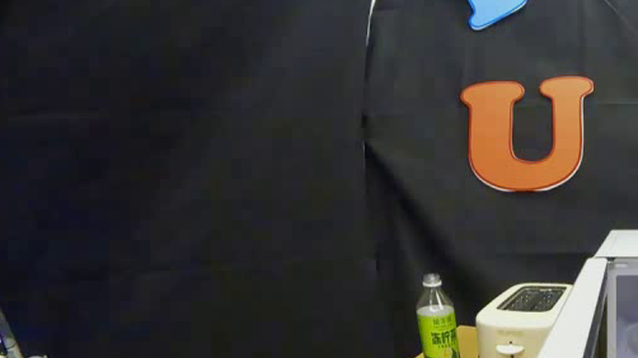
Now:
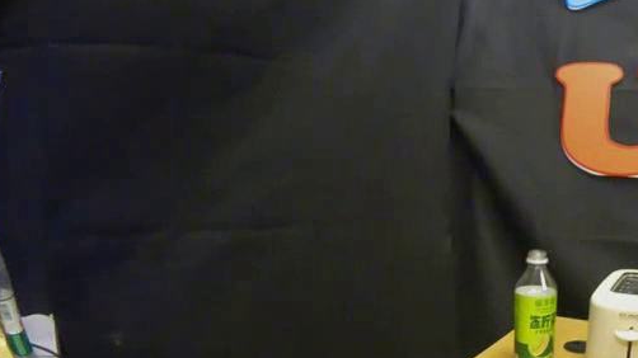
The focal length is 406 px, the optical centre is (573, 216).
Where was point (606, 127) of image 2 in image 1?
[510, 144]
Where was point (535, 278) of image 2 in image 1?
[432, 299]
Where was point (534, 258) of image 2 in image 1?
[428, 281]
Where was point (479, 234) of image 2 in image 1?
[404, 254]
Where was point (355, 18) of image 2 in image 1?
[269, 60]
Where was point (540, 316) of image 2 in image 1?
[440, 333]
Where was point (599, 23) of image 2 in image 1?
[501, 41]
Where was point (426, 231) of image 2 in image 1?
[354, 255]
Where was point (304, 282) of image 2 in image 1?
[248, 311]
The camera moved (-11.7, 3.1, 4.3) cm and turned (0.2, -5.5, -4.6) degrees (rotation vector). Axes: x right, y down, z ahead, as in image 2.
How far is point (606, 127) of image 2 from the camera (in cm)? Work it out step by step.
Match in image 1: (510, 144)
Lens distortion: too large to triangulate
Depth by eye ≈ 87.7 cm
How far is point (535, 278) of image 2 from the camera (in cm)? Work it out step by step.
Match in image 1: (432, 299)
Lens distortion: too large to triangulate
Depth by eye ≈ 55.2 cm
